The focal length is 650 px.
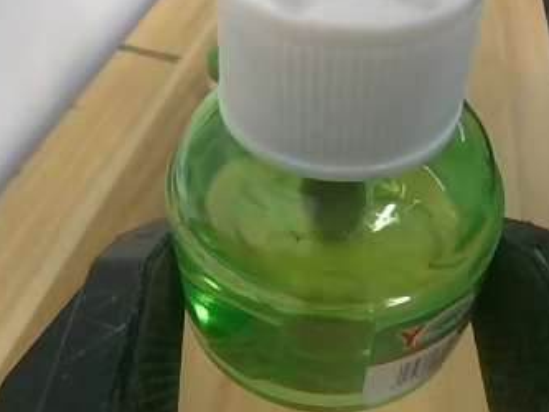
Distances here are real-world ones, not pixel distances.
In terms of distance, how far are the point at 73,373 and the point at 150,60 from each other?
389mm

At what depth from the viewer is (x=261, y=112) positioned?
62 mm

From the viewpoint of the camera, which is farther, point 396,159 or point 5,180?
point 5,180

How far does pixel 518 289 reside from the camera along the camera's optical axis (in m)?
0.08

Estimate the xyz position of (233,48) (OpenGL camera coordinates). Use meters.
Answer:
(-0.004, 0.015, -0.061)

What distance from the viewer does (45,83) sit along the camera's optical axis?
374 mm

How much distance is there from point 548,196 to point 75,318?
309 mm

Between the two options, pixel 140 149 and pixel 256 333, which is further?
pixel 140 149

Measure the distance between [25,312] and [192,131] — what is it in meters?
0.22

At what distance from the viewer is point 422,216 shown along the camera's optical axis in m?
0.07

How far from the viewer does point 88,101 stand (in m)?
0.39

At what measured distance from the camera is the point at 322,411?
8.9 cm

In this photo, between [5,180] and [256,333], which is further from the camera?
[5,180]

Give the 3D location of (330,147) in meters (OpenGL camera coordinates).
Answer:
(0.005, 0.006, -0.061)

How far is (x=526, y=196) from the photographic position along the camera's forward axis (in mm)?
332

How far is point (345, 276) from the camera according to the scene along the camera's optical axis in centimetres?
7.3
